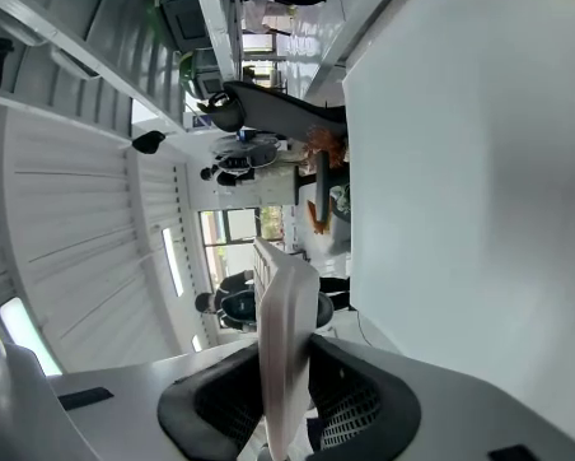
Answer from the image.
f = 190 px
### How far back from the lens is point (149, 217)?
About 297 cm

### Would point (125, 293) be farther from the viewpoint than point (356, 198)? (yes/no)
Yes

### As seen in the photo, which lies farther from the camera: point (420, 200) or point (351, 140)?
Point (351, 140)

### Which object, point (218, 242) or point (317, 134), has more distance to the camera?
Point (218, 242)

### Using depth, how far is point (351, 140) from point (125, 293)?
About 303 cm

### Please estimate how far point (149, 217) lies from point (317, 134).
About 336 cm

